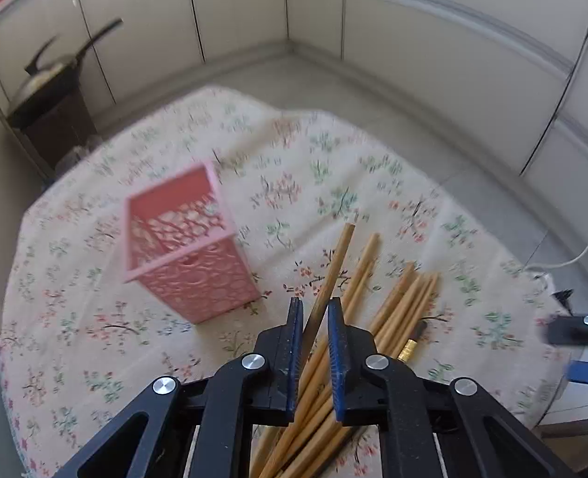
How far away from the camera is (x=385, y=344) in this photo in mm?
211

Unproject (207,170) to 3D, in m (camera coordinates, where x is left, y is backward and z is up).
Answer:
(0.063, -0.196, 0.049)

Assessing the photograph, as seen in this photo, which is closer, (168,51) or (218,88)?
(218,88)

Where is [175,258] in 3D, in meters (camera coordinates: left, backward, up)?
(0.069, -0.157, -0.011)

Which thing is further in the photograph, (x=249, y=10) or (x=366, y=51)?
(x=249, y=10)

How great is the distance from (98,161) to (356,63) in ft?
2.893

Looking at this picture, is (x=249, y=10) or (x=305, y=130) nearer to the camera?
(x=305, y=130)

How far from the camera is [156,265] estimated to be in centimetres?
15.6

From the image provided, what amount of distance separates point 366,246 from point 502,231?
0.536 meters

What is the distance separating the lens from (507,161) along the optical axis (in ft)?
1.852

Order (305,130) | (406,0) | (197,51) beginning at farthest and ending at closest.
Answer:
(197,51), (406,0), (305,130)

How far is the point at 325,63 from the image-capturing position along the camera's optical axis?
103.0cm

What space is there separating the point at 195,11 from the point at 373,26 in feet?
2.243

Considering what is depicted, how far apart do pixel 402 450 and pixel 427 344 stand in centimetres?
20.3

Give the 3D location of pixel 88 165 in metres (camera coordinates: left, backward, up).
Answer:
(0.344, -0.373, 0.119)

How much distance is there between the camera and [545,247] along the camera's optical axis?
52.8 cm

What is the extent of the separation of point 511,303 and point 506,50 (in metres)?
0.572

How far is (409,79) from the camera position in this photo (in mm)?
715

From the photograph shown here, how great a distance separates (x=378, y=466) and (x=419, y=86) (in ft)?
2.883

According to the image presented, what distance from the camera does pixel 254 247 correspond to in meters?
0.278

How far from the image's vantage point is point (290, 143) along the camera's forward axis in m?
0.366

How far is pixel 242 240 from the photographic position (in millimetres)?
284

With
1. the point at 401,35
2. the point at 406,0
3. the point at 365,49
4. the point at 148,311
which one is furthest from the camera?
the point at 365,49
